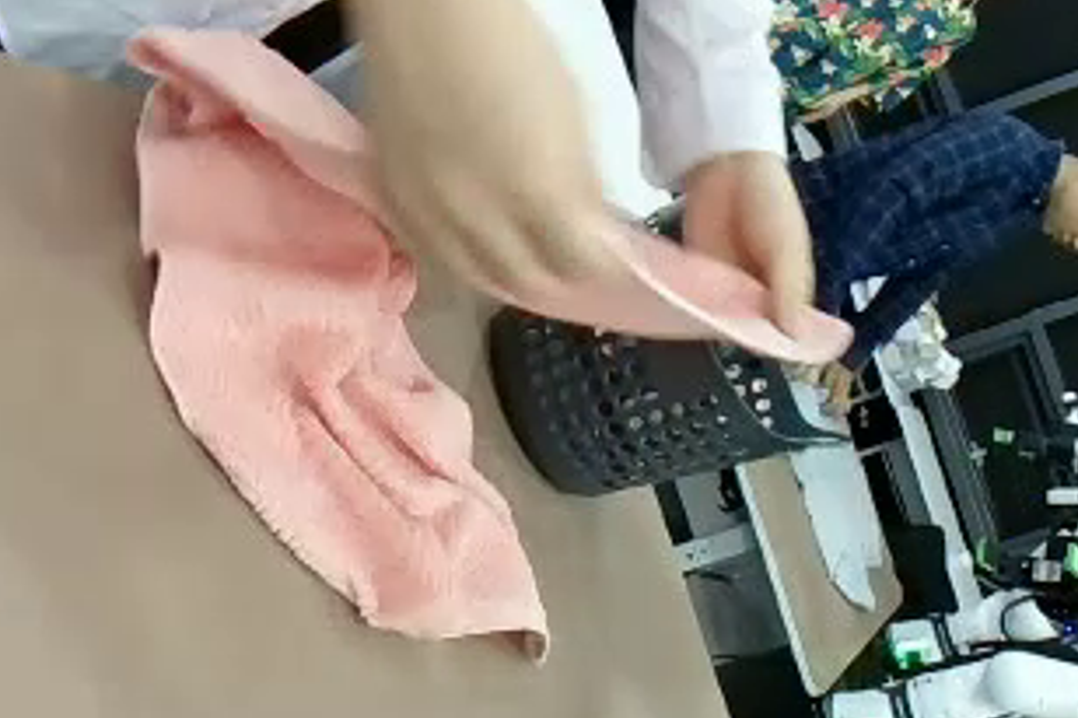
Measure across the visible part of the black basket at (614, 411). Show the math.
Real size ≈ 26.0 cm
Edges: (497, 393), (804, 446)
Size in pixels = √((804 - 497)² + (446 - 393)²) = 312 px
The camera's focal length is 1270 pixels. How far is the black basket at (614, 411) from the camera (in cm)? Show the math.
Depth = focal length × real size / size in pixels = 1270 × 26.0 / 312 = 105.8 cm
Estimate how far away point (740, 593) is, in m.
2.396
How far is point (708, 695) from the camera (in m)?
1.302
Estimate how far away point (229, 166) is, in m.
0.717
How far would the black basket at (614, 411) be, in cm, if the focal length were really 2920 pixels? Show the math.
Depth = focal length × real size / size in pixels = 2920 × 26.0 / 312 = 243.3 cm
